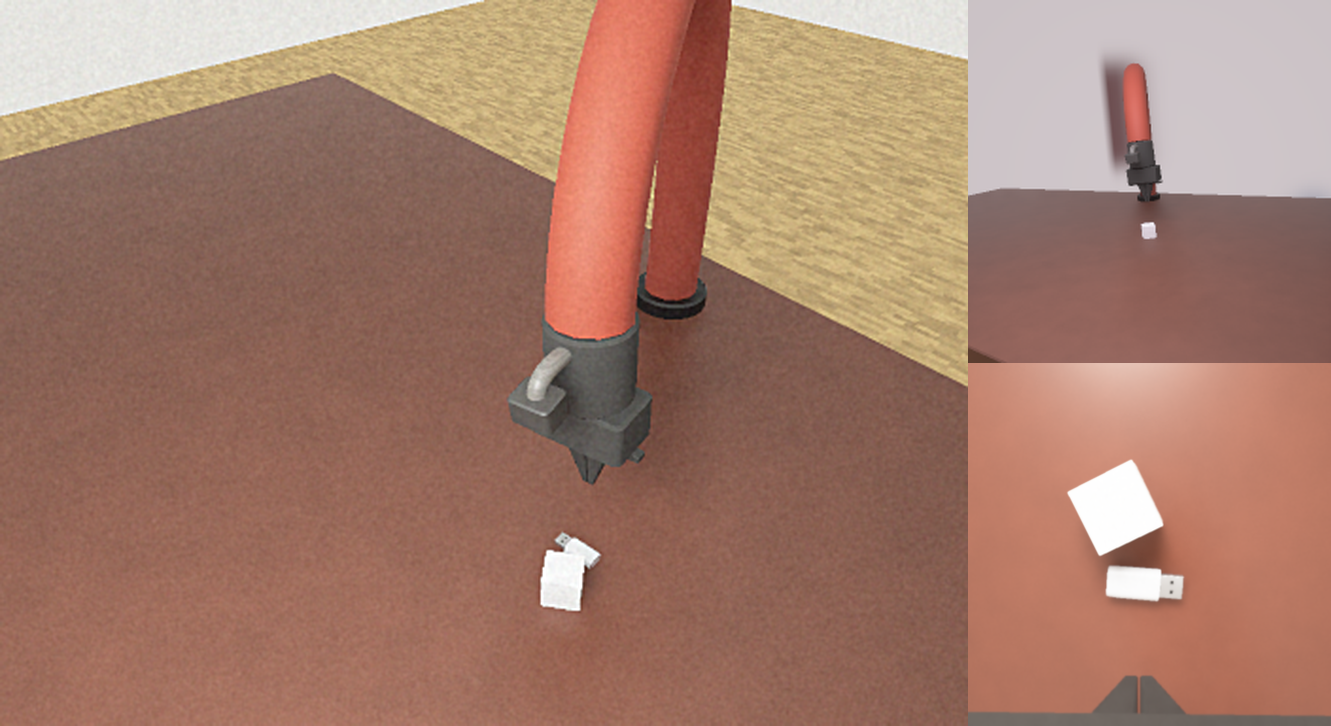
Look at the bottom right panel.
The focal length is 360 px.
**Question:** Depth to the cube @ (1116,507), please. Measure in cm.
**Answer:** ~15.9 cm

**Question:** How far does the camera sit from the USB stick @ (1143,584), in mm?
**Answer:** ~187 mm

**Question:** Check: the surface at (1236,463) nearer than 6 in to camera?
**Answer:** No

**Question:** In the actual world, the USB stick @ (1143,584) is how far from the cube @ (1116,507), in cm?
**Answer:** ~4.8 cm

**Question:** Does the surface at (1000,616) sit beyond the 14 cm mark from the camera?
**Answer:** Yes

